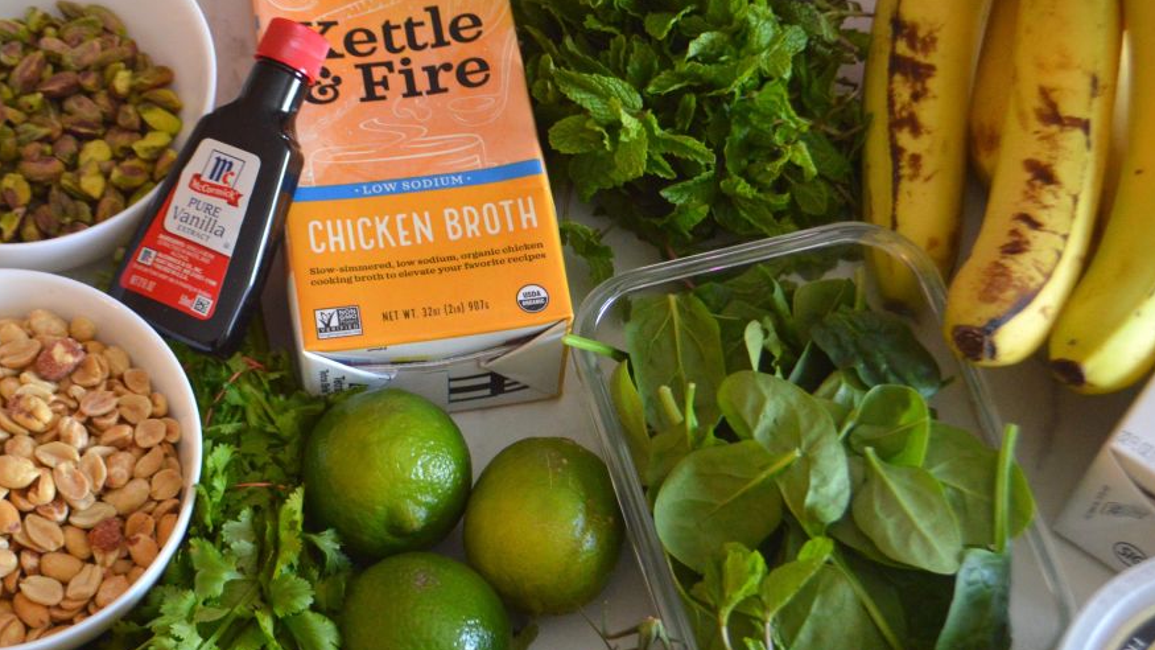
[request] will need to grip the vanilla extract bottle near (223,201), how wide is it
Give it in mm. No need to be exact.
[reply] 46 mm
[request] Need to know how long the vanilla extract bottle near (223,201) is before moving on. Give it in mm. No need to be exact.
[reply] 123 mm
[request] Compute the depth of the vanilla extract bottle near (223,201) in camera coordinates. Give it in mm. No need to be exact.
[reply] 647 mm
